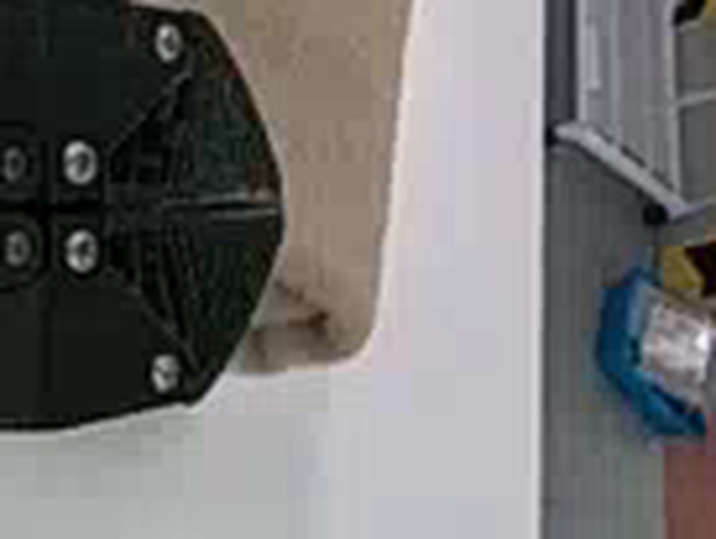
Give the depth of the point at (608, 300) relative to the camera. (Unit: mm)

2126 millimetres

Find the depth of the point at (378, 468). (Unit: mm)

389 millimetres

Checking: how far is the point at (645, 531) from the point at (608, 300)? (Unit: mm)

439 millimetres

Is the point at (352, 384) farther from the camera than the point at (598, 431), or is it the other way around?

the point at (598, 431)

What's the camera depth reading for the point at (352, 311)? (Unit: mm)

325 millimetres

